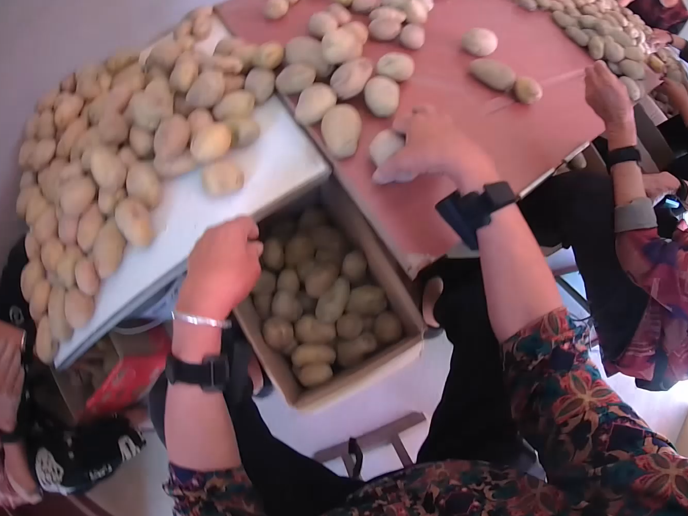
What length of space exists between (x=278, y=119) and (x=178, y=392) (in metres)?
0.397

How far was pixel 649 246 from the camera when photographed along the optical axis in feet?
0.960

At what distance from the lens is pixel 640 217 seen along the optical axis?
307 millimetres

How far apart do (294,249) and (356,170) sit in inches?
12.28

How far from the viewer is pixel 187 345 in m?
0.248

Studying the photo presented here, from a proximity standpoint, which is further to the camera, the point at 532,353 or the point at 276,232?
the point at 276,232

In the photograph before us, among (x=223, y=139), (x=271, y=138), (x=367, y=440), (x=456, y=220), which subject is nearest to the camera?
(x=456, y=220)

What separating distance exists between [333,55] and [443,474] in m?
0.549

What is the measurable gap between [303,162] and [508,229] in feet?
0.936

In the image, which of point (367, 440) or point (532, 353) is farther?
point (367, 440)

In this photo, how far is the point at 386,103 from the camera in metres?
0.417

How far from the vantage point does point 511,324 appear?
26.8cm

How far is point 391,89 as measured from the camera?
1.348 feet

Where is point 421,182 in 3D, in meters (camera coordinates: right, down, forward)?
(0.101, -0.101, 0.403)

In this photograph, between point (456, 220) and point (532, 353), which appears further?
point (456, 220)

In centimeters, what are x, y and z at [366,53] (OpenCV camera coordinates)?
(3.0, -35.8, 46.9)

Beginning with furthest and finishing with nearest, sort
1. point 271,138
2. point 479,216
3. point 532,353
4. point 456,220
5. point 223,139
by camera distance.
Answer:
point 271,138 > point 223,139 > point 456,220 > point 479,216 > point 532,353

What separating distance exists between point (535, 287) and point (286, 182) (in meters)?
0.332

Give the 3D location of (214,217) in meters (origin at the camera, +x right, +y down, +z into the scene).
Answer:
(-0.182, -0.056, 0.414)

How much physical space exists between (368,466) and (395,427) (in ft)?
0.422

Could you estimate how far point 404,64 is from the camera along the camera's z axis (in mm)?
433

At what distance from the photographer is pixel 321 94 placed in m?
0.407

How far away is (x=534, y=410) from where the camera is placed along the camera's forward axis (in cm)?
21.8
